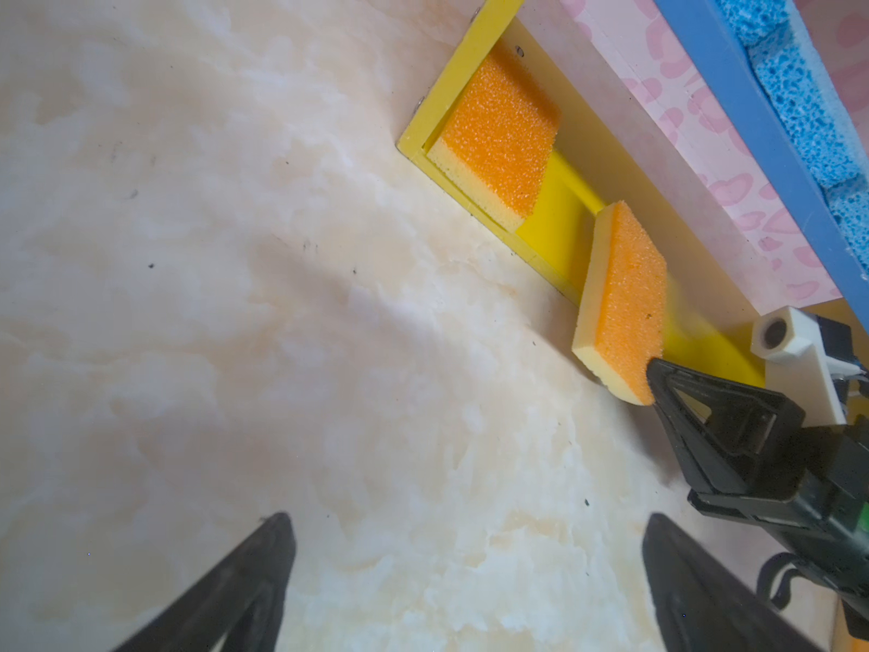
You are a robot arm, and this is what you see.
Which way should the end effector shift to line up with the blue sponge located at x=767, y=23, left or right? Answer in a sentence. Compared with the jaws, the blue sponge located at x=767, y=23 is off to the right.
Tell me the gap between the fingertips and the orange sponge located at x=618, y=338. Answer in a sentence. Measured at the fingertips, my distance to the orange sponge located at x=618, y=338 is 7 in.
how far till the fingertips are even with the blue sponge located at x=767, y=23
Answer in a sentence. Looking down the gripper's axis, the fingertips are behind the blue sponge located at x=767, y=23 by 4 in.
